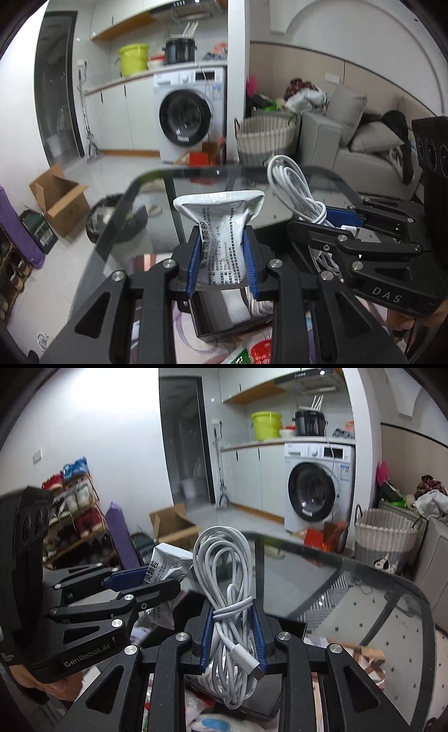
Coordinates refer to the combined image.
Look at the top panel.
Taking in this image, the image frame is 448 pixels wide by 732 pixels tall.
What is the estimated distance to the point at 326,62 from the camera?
1192 millimetres

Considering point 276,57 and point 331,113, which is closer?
point 331,113

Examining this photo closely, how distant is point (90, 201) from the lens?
1045 mm

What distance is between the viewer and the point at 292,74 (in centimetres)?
136.9

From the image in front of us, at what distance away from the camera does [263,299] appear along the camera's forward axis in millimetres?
65

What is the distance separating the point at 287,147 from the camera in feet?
3.80

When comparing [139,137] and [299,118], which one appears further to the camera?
[139,137]

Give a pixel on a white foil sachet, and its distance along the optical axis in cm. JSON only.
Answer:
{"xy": [224, 224], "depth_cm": 12.2}

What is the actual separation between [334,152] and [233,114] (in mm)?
805

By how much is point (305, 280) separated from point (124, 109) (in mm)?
1900

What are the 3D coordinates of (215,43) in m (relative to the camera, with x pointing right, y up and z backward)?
(-0.076, 1.495, -1.347)

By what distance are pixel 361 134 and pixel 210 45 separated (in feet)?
5.47

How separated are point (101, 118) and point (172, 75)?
43.17 inches

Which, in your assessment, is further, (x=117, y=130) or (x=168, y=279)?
(x=117, y=130)

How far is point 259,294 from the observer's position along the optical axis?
65mm

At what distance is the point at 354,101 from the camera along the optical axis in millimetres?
827

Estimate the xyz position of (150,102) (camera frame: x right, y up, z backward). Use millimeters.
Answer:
(-654, 767, -1336)

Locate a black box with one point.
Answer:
[224, 322]

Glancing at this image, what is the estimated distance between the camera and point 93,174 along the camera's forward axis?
1.40 metres
